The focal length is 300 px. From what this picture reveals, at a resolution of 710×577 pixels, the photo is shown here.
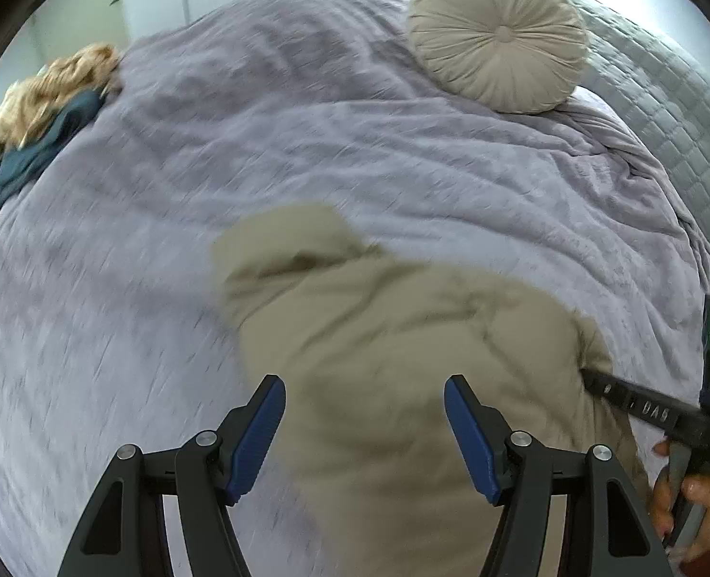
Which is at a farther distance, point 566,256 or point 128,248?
point 566,256

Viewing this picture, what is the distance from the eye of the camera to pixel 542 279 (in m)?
0.302

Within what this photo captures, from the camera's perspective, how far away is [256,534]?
147 mm

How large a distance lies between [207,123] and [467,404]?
47.9 cm

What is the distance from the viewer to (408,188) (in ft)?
1.080

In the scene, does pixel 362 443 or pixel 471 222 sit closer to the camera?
pixel 362 443

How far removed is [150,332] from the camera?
0.681 feet

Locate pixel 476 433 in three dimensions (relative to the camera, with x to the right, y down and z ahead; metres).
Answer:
(0.037, 0.044, 0.078)

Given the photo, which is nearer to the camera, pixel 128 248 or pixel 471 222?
pixel 128 248

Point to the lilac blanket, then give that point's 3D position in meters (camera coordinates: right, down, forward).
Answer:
(314, 158), at (-0.052, -0.163, 0.345)

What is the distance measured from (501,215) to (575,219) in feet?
0.541

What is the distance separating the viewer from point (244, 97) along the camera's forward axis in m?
0.389

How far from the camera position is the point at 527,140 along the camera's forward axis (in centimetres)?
43.2

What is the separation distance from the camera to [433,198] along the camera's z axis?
0.326m

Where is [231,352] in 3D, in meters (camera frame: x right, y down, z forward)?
(-0.098, 0.049, 0.216)

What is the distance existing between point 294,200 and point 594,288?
0.405 meters

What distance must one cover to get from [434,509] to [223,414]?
16.2 centimetres

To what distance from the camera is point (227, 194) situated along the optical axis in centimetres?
30.9
